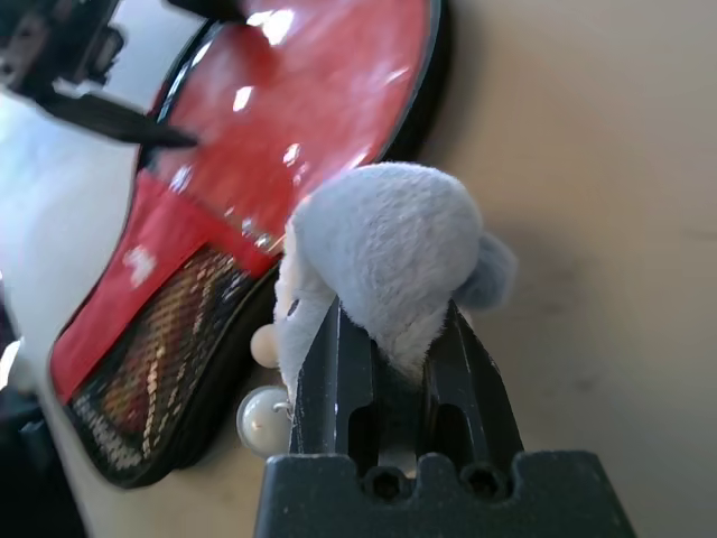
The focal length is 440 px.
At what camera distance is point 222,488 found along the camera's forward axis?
0.197 metres

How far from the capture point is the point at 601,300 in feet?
0.491

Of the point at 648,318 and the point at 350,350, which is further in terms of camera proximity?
the point at 648,318

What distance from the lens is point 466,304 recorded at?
0.121 metres

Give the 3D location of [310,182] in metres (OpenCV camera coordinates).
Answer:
(-0.019, -0.040, 0.201)

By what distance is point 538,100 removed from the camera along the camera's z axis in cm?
17.8

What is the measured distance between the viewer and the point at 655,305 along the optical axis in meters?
0.142

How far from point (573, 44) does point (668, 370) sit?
0.130 m

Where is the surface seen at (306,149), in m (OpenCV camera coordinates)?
(-0.022, -0.056, 0.209)

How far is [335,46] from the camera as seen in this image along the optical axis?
22.1 cm

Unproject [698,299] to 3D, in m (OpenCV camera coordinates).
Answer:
(0.108, 0.010, 0.137)

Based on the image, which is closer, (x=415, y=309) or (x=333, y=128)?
(x=415, y=309)

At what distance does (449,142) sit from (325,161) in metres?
0.056

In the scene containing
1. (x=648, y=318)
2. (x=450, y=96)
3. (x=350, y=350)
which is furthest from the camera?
(x=450, y=96)

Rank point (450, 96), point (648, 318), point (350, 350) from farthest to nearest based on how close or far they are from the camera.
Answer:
point (450, 96)
point (648, 318)
point (350, 350)

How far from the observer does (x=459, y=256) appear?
106mm

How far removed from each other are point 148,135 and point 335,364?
0.203 meters

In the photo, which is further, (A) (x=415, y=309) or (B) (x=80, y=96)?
(B) (x=80, y=96)

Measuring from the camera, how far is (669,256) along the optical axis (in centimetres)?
14.4

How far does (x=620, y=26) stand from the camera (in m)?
0.170

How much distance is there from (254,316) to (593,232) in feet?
0.454

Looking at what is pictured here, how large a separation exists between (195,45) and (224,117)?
0.073 m

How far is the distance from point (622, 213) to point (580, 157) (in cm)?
2.7
